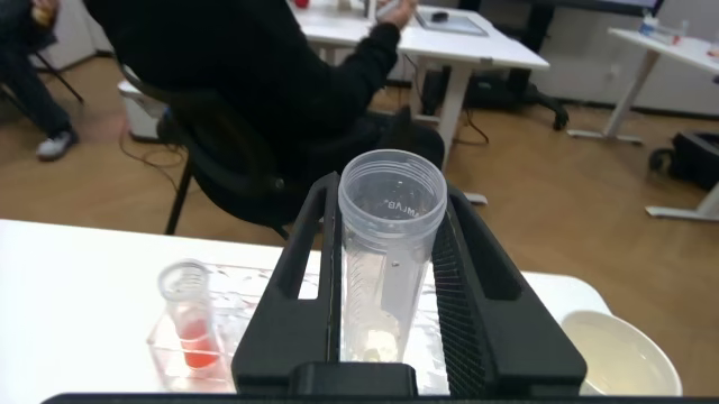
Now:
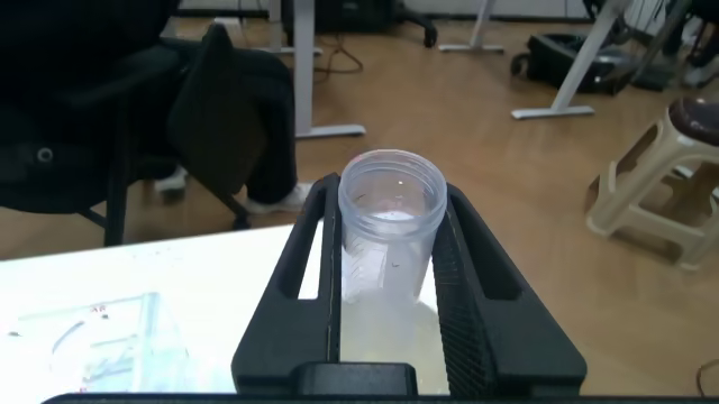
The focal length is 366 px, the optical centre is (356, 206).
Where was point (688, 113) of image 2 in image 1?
out of view
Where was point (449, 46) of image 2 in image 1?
[580, 132]
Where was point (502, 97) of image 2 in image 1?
[636, 190]
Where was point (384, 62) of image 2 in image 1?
[511, 139]
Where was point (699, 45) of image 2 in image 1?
out of view
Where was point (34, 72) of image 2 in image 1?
[294, 128]
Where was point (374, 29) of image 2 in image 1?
[504, 108]
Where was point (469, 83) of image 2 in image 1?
[598, 171]
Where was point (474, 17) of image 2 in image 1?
[611, 106]
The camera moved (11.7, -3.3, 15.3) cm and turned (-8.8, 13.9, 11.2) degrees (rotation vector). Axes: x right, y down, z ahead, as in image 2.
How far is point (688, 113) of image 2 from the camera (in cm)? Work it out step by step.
In image 1: out of view, so can't triangulate
Depth by eye ≈ 112.4 cm
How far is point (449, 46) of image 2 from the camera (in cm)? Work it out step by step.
In image 1: (580, 132)
Lens distortion: small
Without the rotation = (580, 132) rotated by (8.8, -13.9, -11.2) degrees = (458, 50)
Shift in x = 458 − 449 = 9 px, too small to triangulate
Depth by eye ≈ 262.9 cm
